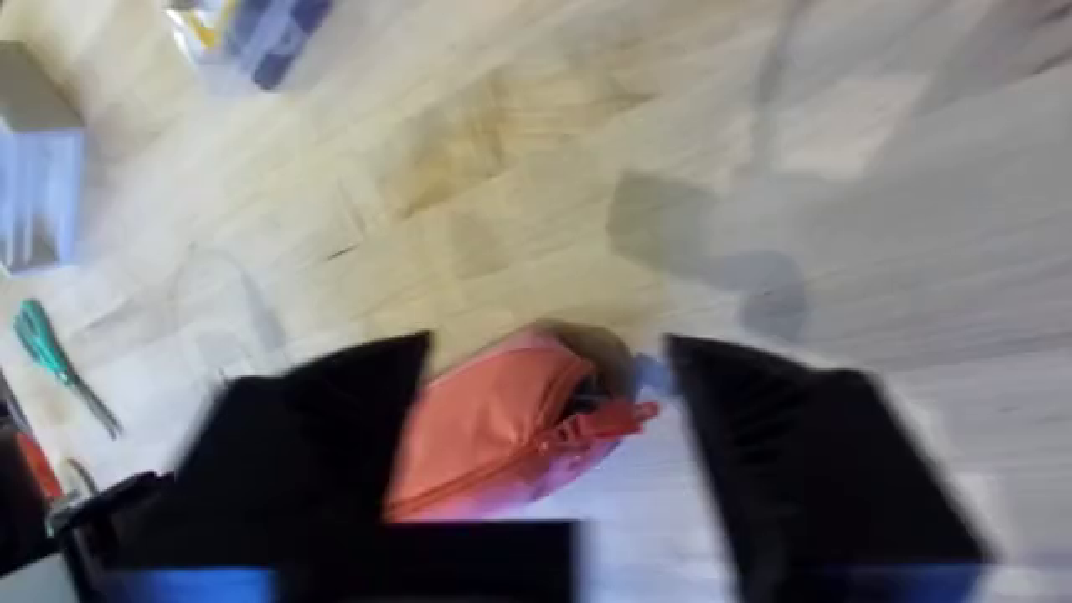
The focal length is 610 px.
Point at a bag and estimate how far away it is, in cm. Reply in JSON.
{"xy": [520, 419], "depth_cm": 25.9}
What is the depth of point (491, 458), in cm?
25.8
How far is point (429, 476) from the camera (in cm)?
27.2
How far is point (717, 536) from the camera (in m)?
0.314
